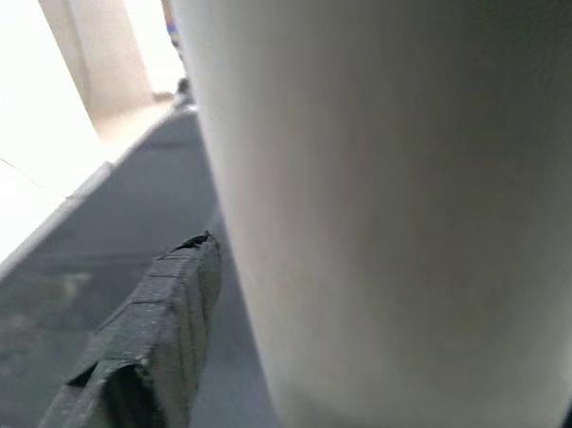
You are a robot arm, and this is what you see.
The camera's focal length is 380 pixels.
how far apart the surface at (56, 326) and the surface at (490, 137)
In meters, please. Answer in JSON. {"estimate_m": 0.262}
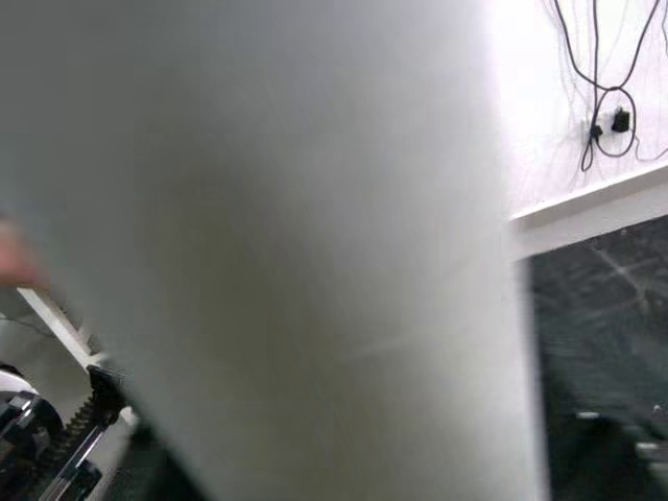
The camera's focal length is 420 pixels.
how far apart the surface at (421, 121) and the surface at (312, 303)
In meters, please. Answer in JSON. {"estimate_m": 0.025}
